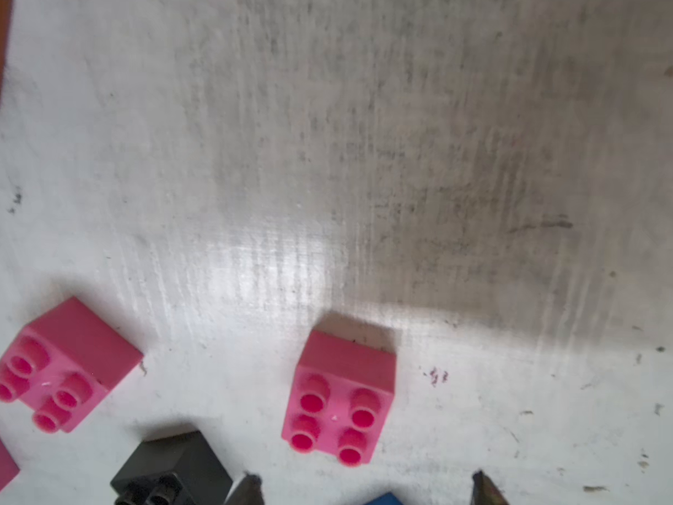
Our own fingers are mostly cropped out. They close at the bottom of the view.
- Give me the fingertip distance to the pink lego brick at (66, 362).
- 10.7 centimetres.
